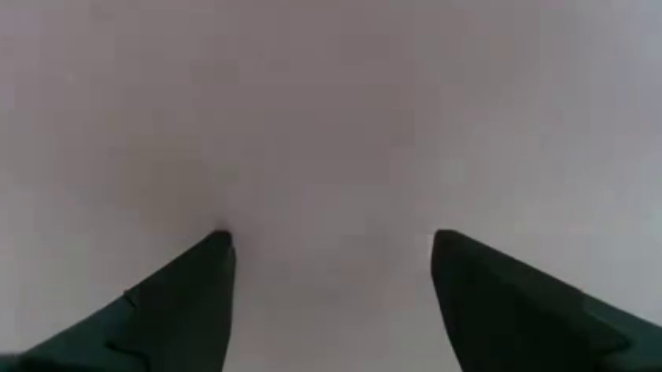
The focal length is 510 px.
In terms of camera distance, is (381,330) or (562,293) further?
(381,330)

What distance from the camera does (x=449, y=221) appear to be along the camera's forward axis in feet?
0.402

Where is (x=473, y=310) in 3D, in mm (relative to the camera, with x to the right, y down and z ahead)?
(25, 22, 91)

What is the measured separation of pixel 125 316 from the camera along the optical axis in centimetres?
6.6

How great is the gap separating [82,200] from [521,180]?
103 mm

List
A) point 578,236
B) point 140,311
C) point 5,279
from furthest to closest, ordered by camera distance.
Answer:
point 578,236, point 5,279, point 140,311

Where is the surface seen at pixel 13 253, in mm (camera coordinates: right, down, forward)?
(-70, 15, 106)

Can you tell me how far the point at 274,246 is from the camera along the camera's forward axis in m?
0.116

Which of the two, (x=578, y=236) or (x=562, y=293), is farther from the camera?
(x=578, y=236)

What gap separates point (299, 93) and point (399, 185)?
0.105 feet

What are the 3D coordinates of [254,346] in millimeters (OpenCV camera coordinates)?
(-17, 36, 114)

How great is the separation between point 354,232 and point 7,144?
0.265ft

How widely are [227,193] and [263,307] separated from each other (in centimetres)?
2.7

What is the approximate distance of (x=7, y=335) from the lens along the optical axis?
10.5cm

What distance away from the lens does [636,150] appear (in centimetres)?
13.1

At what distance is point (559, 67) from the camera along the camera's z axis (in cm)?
12.9

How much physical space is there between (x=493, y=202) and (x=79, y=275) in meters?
0.097

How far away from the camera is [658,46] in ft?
0.438

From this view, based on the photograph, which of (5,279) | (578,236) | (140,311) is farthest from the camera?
(578,236)

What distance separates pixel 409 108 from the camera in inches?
4.81

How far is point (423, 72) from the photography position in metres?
0.123

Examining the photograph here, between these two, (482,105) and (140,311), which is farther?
(482,105)

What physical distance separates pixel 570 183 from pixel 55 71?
0.409ft
